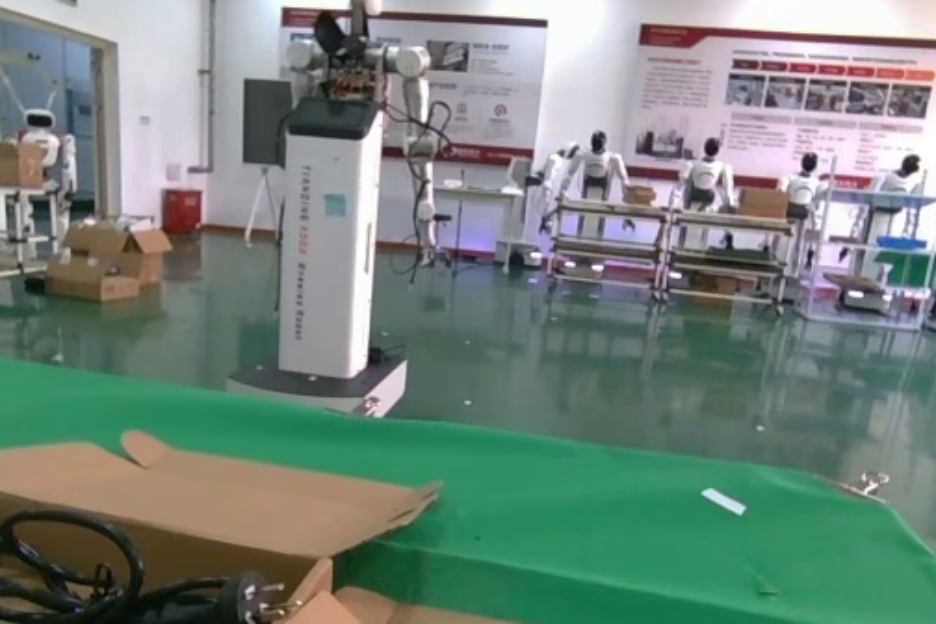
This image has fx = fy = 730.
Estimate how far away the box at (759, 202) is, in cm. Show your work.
Actual size ≈ 36.4 cm
Edges: (739, 200), (787, 206)
Size in the image = √((787 - 739)² + (206 - 200)²) = 48 px
Distance from the camera = focal length × actual size / size in the image = 730 × 36.4 / 48 = 553.6 cm
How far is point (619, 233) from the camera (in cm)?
603.9
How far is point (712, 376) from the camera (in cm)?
406.4
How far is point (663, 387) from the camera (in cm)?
379.6
